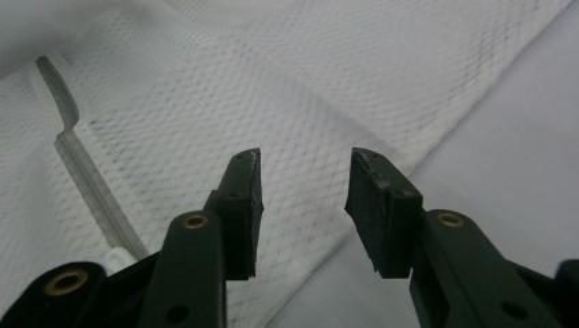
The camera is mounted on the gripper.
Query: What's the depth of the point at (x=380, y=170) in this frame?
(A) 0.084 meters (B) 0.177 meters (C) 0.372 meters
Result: (A) 0.084 meters
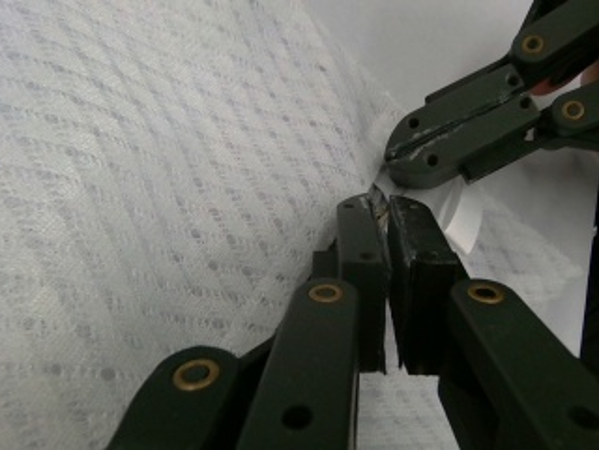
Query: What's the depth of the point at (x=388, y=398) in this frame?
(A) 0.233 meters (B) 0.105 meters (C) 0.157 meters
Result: (B) 0.105 meters
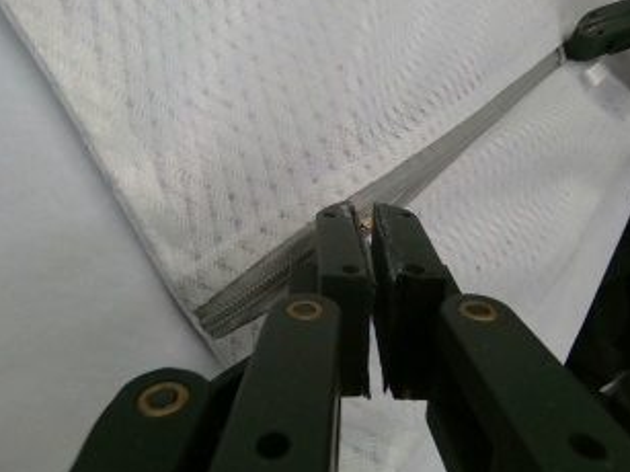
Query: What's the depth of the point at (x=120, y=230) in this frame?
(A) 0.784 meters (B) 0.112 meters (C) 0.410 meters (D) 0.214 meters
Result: (B) 0.112 meters
